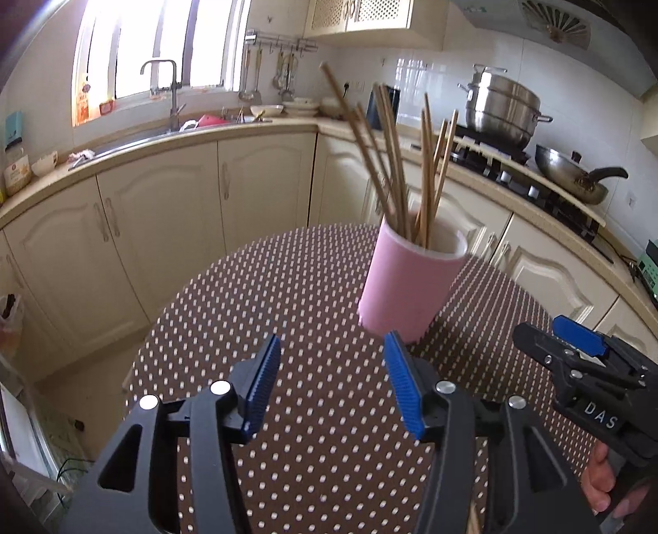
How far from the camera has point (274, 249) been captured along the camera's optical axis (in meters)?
0.34

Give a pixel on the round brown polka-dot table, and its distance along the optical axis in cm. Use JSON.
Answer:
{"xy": [288, 303], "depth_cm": 27.2}

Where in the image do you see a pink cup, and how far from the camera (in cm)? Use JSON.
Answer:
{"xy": [406, 283], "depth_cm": 20.2}

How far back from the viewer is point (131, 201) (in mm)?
591

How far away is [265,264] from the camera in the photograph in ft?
1.05

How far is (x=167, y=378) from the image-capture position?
17.8 centimetres

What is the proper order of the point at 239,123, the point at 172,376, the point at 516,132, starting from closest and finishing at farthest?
the point at 172,376 < the point at 516,132 < the point at 239,123

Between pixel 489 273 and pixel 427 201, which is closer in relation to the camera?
pixel 427 201

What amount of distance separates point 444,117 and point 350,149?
652 millimetres

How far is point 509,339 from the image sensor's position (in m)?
0.26

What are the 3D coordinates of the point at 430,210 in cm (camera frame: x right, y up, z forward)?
(9.6, 6.3, 22.5)

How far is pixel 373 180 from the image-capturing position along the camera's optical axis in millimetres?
184

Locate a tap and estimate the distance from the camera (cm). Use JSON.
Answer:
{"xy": [174, 96], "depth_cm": 75.6}

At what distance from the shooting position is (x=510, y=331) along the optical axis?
274 millimetres

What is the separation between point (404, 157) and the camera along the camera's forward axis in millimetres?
715

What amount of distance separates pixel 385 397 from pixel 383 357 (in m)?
0.04

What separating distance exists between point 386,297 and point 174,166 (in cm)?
78.7

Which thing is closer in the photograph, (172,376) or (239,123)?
(172,376)

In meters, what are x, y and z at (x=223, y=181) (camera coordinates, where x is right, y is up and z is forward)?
(-0.389, 0.336, 0.807)

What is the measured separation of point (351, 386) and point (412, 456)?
0.275 feet
